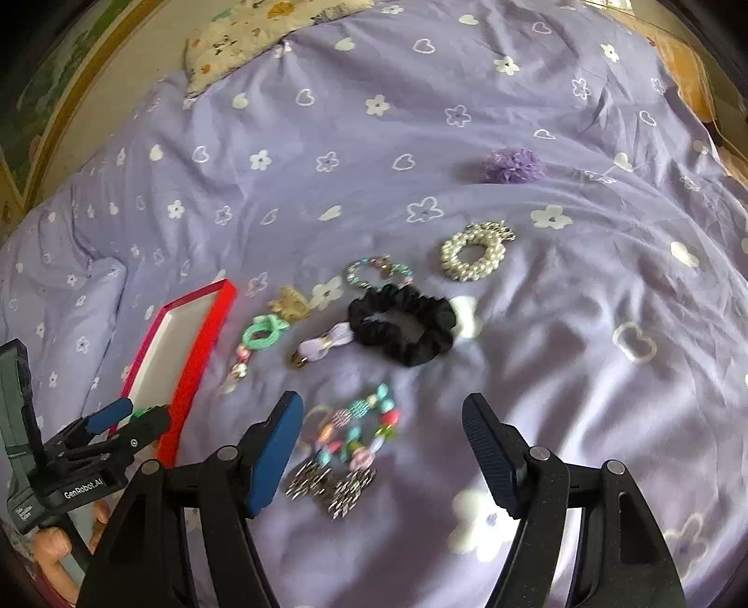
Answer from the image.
Find the true width of the black scrunchie @ column 435, row 313. Give it in cm. Answer in a sentence.
Answer: The width across the black scrunchie @ column 435, row 313 works out to 5.8cm.
In this picture, how far from the camera is the purple scrunchie @ column 510, row 165 in cm? Answer in a sentence.
Answer: The distance between the camera and the purple scrunchie @ column 510, row 165 comes out to 27.8cm.
Checking: how far is the black scrunchie @ column 435, row 313 from my camera right now in cm? Answer in a sentence.
Answer: The camera depth at the black scrunchie @ column 435, row 313 is 20.4cm.
How far apart are the purple scrunchie @ column 510, row 165 and the black scrunchie @ column 435, row 313 in real space, point to point in cm? Answer in a sentence.
Answer: The 3D distance between the purple scrunchie @ column 510, row 165 and the black scrunchie @ column 435, row 313 comes to 22.2cm.
